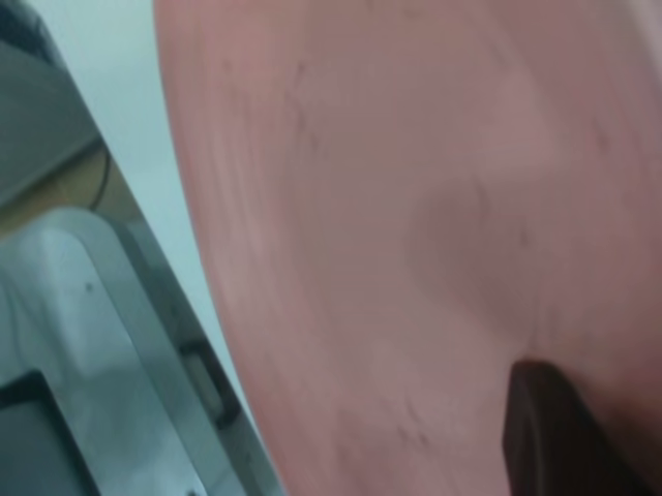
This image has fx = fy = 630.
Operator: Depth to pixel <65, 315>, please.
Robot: 26.8 inches
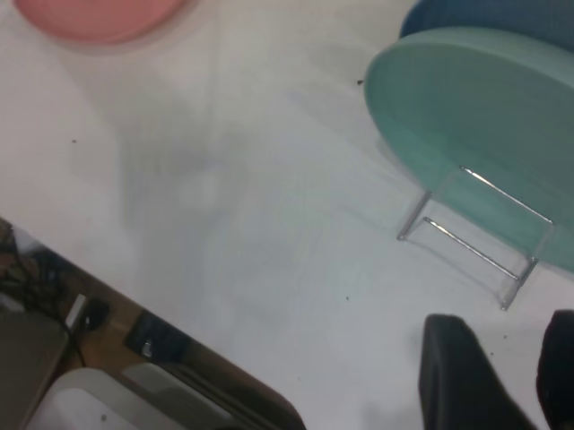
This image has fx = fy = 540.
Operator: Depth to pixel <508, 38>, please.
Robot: 8.8 inches
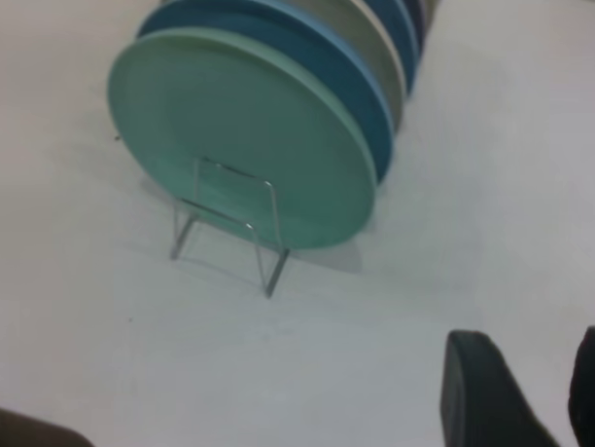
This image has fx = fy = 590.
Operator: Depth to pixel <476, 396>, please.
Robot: 3.8 inches
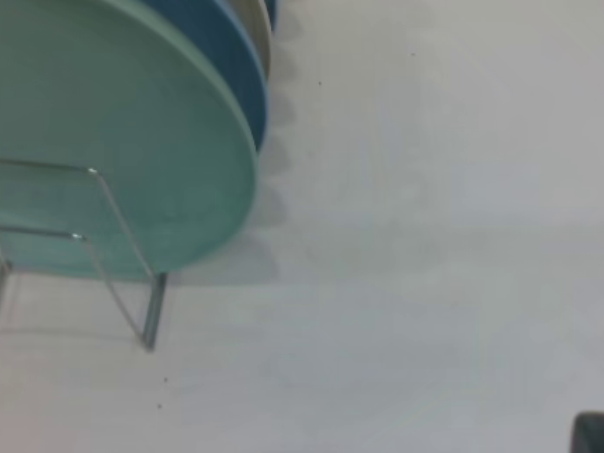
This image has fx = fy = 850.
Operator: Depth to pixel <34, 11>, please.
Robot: 13.6 inches
